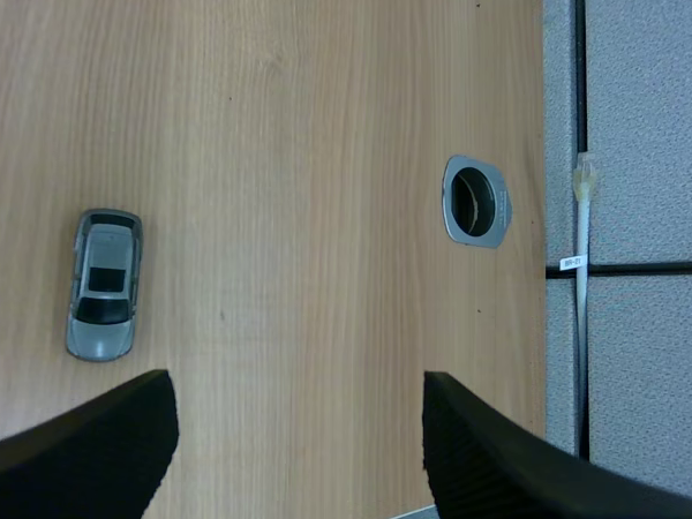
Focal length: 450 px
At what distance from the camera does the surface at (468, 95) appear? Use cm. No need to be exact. 37 cm
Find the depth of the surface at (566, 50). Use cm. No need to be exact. 42 cm
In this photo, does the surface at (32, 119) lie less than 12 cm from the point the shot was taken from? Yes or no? no
